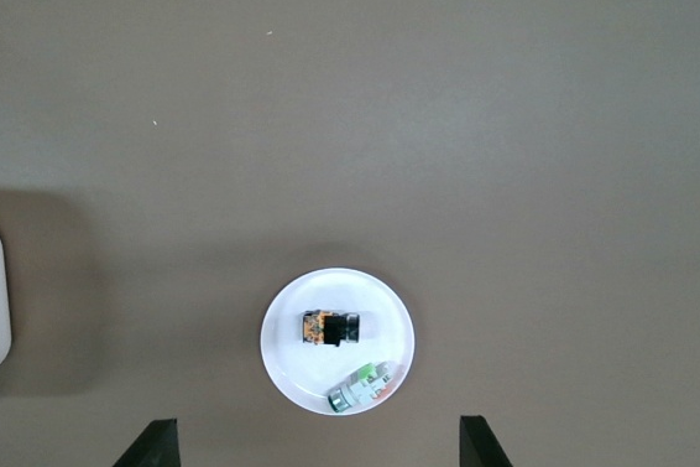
Prompt: how far do the fingers have to go forward to get to the switch at column 333, row 327
I need it in centimeters. Leave out the unit.
Response: 38.9

Prompt: hand lined up w/ the switch at column 333, row 327 to within 3.5 cm? Return a boolean.
Response: false

